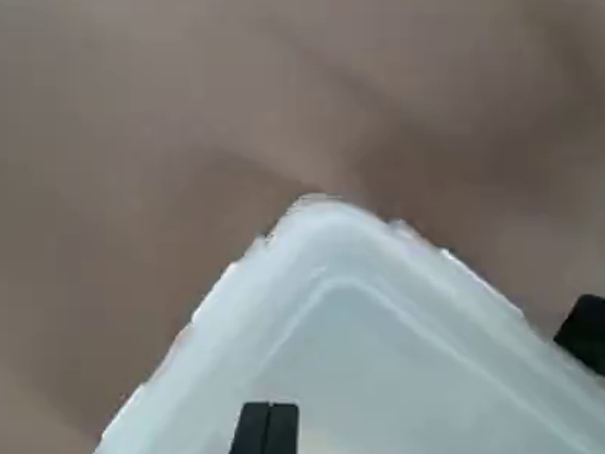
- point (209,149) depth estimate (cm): 28.1
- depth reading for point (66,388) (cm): 29.9
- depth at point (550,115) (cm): 28.1
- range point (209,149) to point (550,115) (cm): 16.2
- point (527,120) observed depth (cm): 28.1
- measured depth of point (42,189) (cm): 28.2
